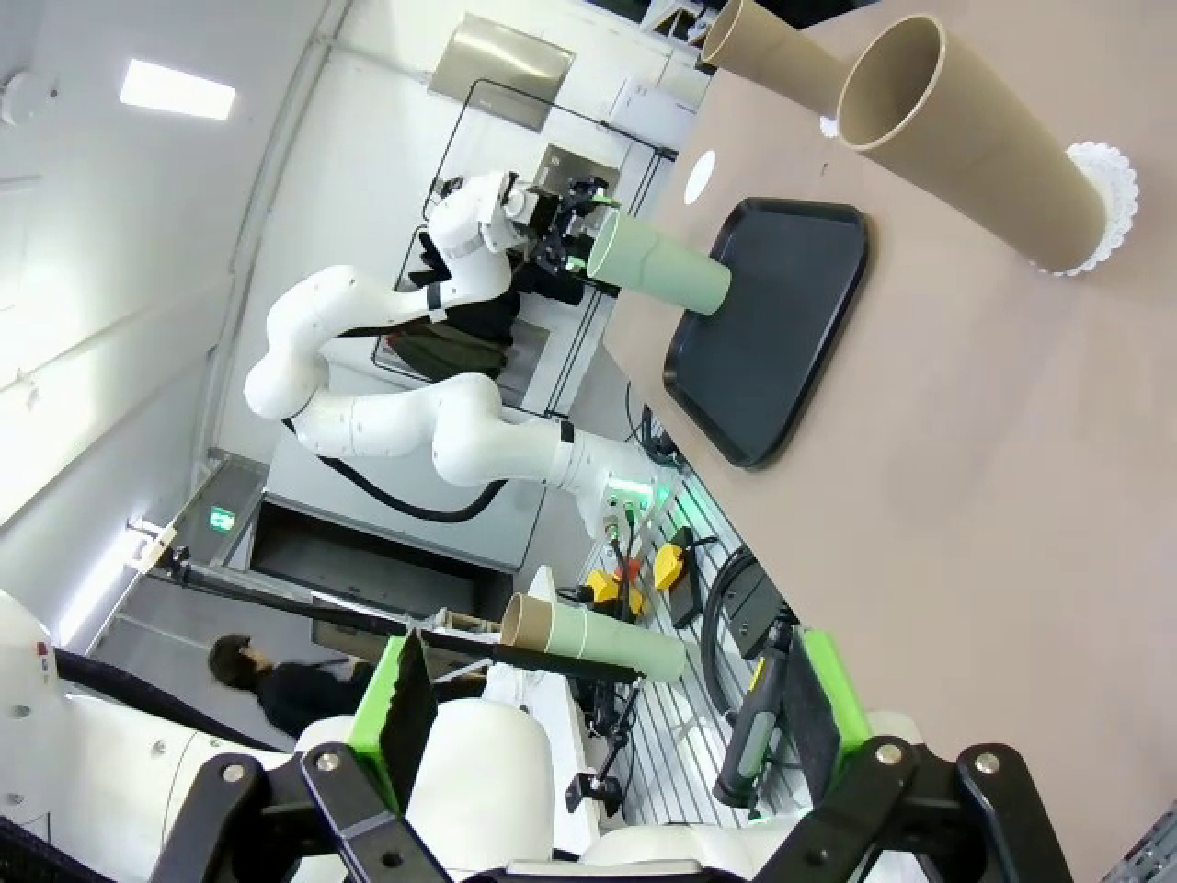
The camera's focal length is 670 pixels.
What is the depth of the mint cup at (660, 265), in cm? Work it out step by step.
True span ≈ 6.9 cm
Endpoints: (651, 295), (669, 239)
Apparent span = √((669 − 651)² + (295 − 239)²) = 59 px
Distance from the camera = focal length × true span / apparent span = 670 × 6.9 / 59 = 78.4 cm
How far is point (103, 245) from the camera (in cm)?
232.3
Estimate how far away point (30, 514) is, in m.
2.306
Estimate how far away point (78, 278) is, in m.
2.204
